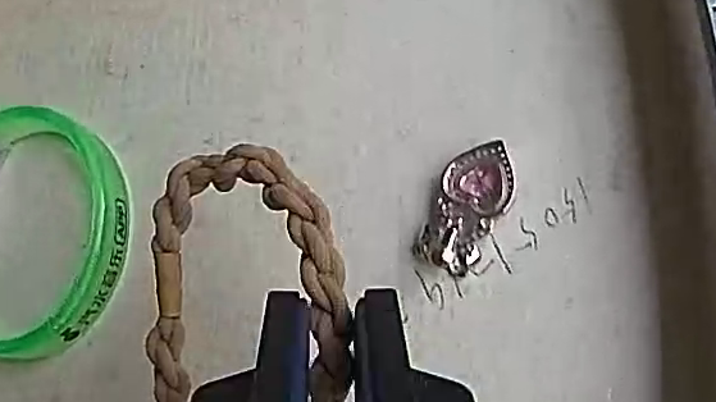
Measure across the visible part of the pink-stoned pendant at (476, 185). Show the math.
Actual span ≈ 3.4 cm
Opposite edges: (432, 265), (501, 141)
Apparent span = sqrt((501 - 432)^2 + (265 - 141)^2) = 142 px
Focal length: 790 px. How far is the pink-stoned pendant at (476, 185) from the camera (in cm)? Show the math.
Depth = focal length * actual span / apparent span = 790 * 3.4 / 142 = 18.9 cm
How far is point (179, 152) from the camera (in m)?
0.222
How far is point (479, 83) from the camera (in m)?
0.199
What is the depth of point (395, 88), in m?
0.207
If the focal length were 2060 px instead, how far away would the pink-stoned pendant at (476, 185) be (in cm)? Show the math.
Depth = focal length * actual span / apparent span = 2060 * 3.4 / 142 = 49.3 cm
